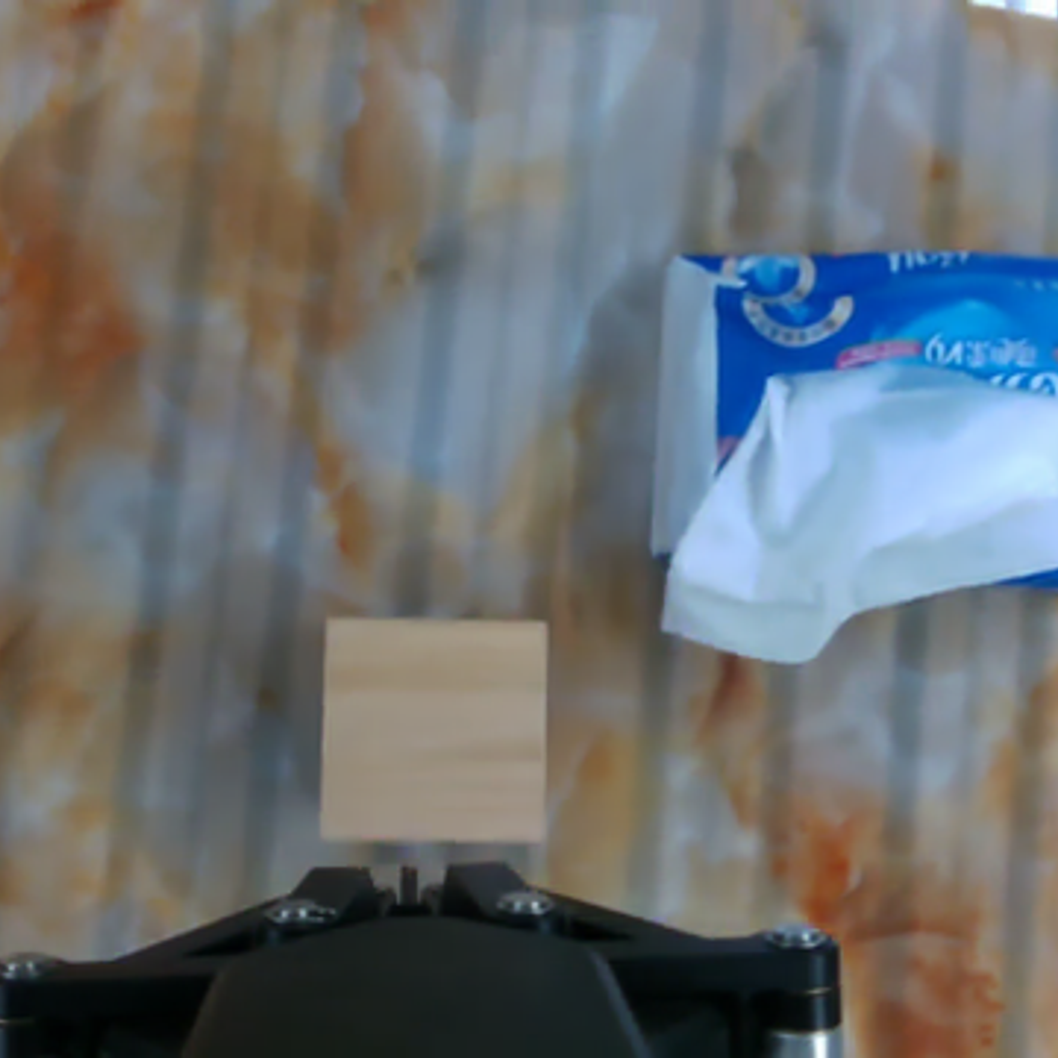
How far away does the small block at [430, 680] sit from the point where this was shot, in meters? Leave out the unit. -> 0.358
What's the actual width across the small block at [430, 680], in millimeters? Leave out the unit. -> 60
